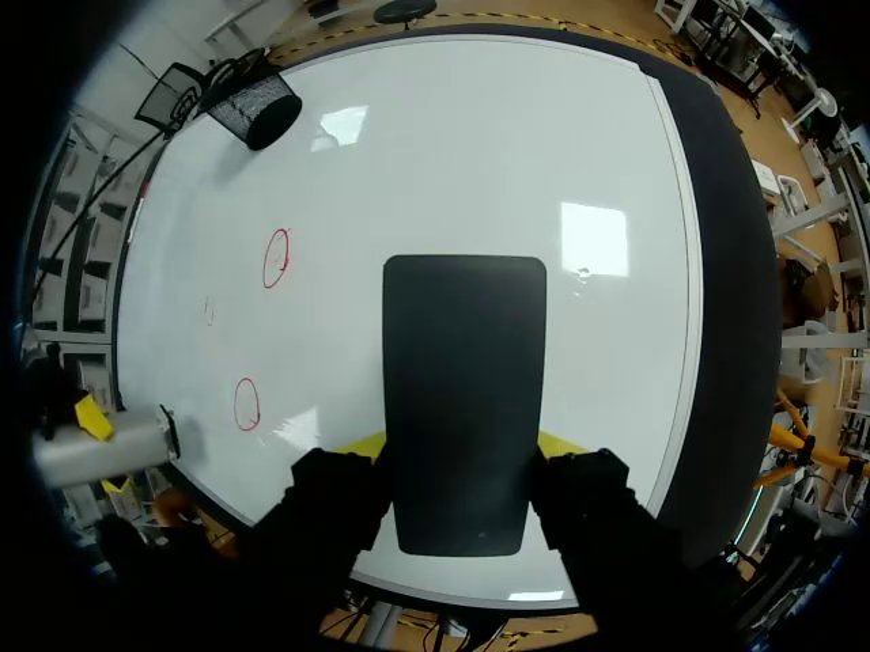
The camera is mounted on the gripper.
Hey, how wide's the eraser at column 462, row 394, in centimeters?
4.8 cm.
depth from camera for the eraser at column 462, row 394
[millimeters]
84 mm.
